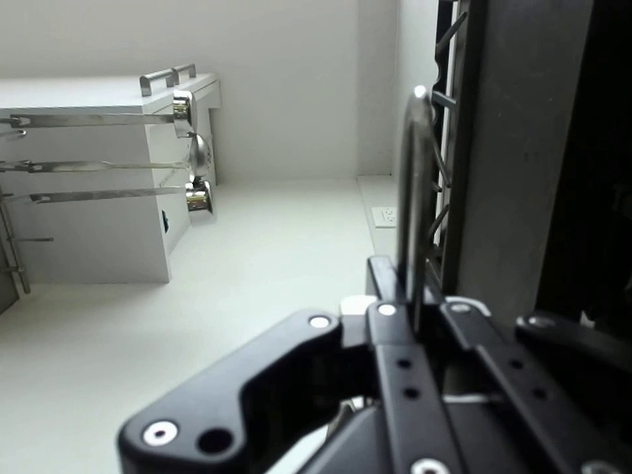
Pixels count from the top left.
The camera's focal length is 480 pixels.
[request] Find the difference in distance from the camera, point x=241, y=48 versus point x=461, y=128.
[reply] 35.0 in
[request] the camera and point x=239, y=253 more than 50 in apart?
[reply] no
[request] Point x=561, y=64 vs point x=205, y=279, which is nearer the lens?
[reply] point x=561, y=64
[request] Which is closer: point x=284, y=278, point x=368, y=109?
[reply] point x=284, y=278
